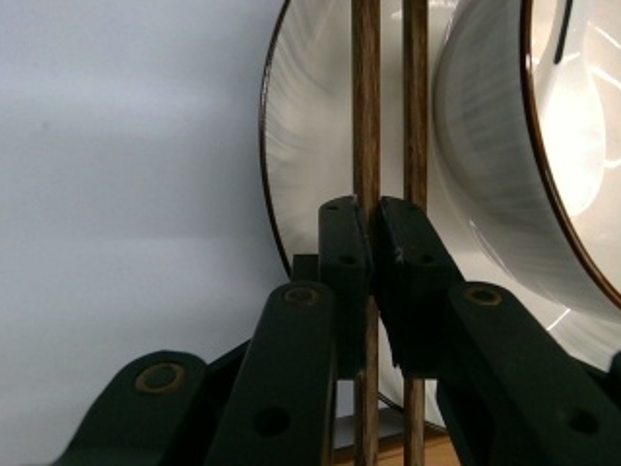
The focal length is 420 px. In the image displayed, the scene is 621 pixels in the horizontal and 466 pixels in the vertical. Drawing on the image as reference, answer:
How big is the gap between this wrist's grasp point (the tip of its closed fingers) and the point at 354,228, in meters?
0.02

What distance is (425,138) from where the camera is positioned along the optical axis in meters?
0.10

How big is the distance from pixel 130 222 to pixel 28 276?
0.091 feet

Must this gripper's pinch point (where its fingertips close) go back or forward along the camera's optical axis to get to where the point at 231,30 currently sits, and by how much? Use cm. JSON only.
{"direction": "forward", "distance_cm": 1.9}

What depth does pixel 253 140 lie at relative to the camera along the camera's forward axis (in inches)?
5.18

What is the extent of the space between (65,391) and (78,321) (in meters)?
0.02

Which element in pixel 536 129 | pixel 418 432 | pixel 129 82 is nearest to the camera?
pixel 536 129

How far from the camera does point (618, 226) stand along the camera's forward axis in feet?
0.42

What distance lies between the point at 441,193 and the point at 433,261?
7.1 cm

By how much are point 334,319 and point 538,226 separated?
4.8 centimetres

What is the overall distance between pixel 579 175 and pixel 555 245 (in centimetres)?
7.0

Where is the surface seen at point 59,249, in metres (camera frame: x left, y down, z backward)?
(0.065, 0.004, -0.114)

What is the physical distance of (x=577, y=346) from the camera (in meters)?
0.15

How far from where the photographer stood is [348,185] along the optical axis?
130 mm

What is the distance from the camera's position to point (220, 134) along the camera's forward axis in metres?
0.13

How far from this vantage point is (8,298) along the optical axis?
0.362 ft

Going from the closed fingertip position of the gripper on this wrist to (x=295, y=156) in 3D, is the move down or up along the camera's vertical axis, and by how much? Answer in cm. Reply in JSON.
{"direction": "up", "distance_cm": 2.4}

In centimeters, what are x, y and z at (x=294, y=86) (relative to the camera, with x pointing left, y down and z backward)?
(0.4, -4.0, -11.5)

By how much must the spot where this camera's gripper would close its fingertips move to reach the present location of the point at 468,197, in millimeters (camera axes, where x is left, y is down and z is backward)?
(-21, -11, 10)

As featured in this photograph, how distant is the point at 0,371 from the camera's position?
110mm

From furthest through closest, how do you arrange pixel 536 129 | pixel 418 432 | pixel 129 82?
1. pixel 129 82
2. pixel 418 432
3. pixel 536 129

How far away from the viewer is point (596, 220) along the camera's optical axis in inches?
5.26

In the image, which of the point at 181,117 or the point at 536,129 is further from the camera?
the point at 181,117

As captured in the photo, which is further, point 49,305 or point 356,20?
point 49,305

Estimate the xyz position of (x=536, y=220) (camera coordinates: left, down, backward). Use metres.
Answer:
(-0.046, -0.003, -0.082)

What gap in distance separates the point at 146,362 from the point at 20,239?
2.80 inches
